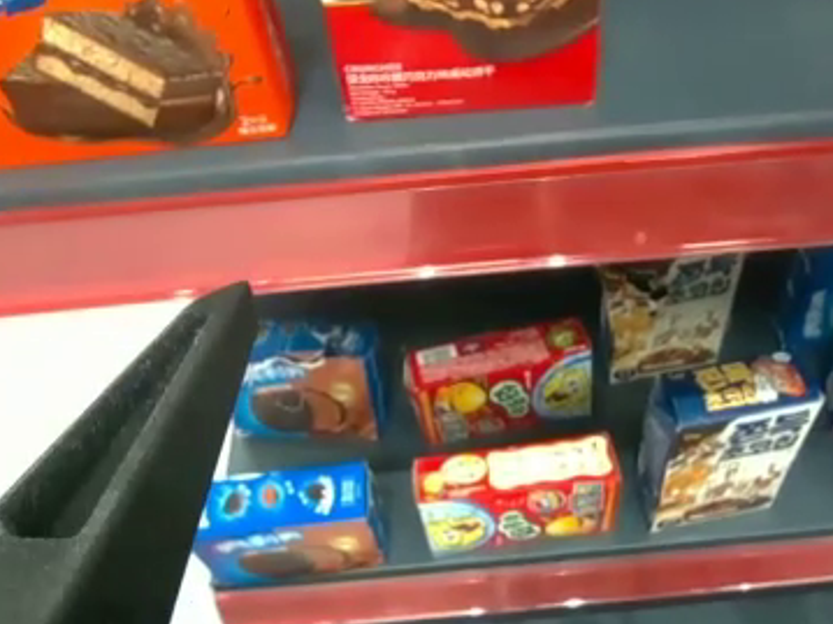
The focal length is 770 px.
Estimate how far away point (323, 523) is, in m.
0.538
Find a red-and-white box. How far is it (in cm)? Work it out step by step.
Pixel: (460, 10)
Edges: (328, 25), (597, 25)
Apparent size = 597 - 328 = 269 px
Real size ~ 9.2 cm
Distance = focal length * real size / apparent size = 770 * 9.2 / 269 = 26.3 cm
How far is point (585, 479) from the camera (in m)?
0.559
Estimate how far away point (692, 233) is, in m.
0.292
